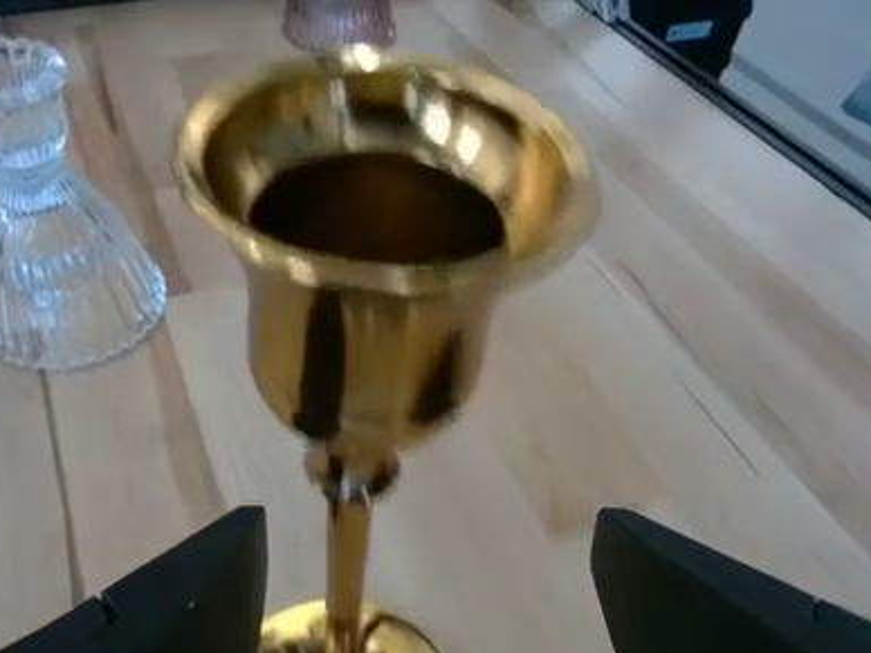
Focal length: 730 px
Aligning the TCP with the gold candlestick at pixel column 360, row 405 requires a shift to the left.
In the wrist view, the vertical jog that puts the tool tip in line with the gold candlestick at pixel column 360, row 405 is twenty-six millimetres up.
